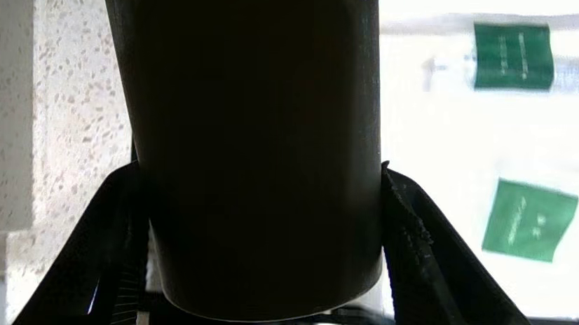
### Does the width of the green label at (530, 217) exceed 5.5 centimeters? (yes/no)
no

